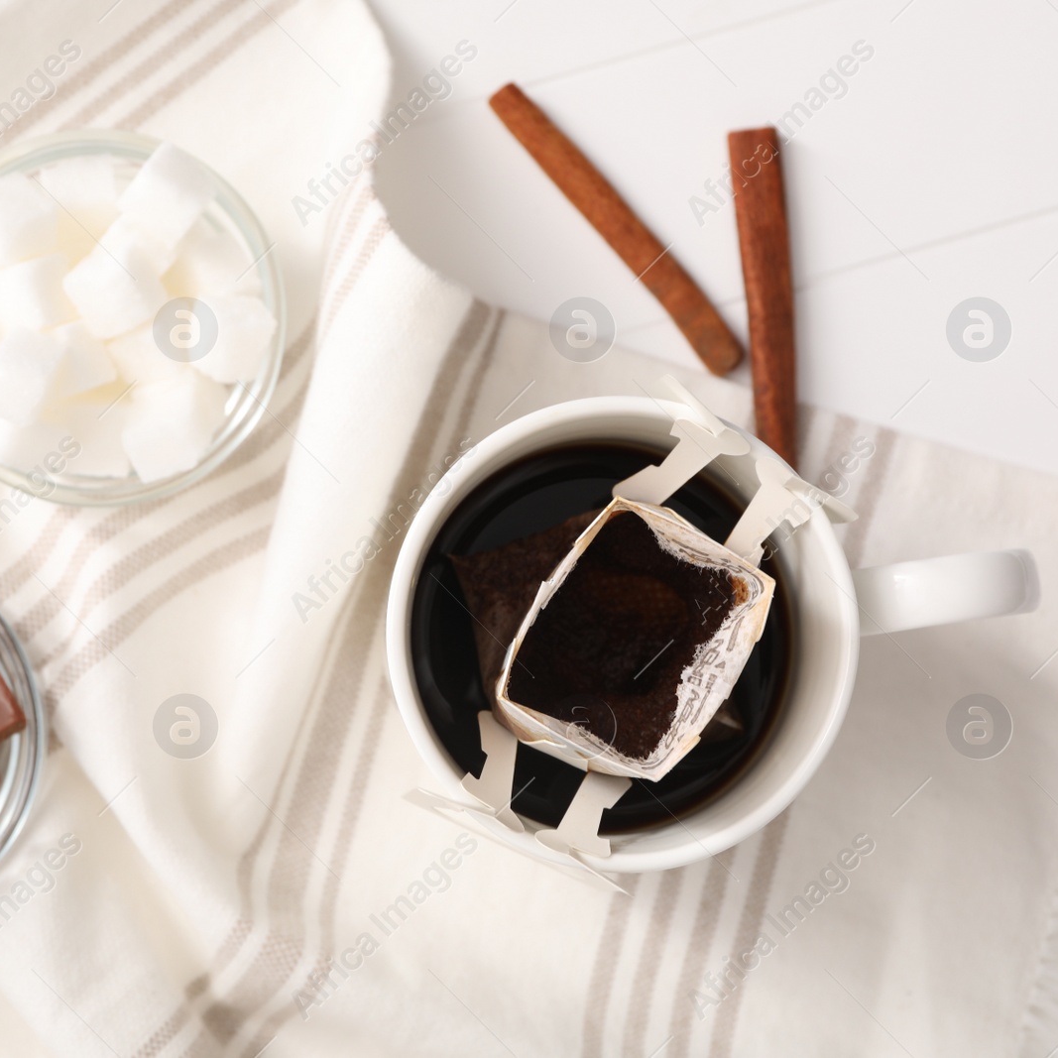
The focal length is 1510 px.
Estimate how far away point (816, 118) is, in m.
0.32
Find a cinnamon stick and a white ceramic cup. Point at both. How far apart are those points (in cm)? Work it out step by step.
Cinnamon stick: pixel (767, 286), depth ≈ 31.3 cm
White ceramic cup: pixel (813, 626), depth ≈ 25.9 cm
Difference across the image ≈ 6.7 cm
Depth difference = 31.3 - 25.9 = 5.4 cm
Total distance = sqrt(difference across the image^2 + depth difference^2) = sqrt(6.7^2 + 5.4^2) = 8.6 cm
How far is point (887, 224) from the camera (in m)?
0.32
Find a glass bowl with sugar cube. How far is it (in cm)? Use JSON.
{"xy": [95, 317], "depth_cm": 29.9}
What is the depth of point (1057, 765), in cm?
31.4
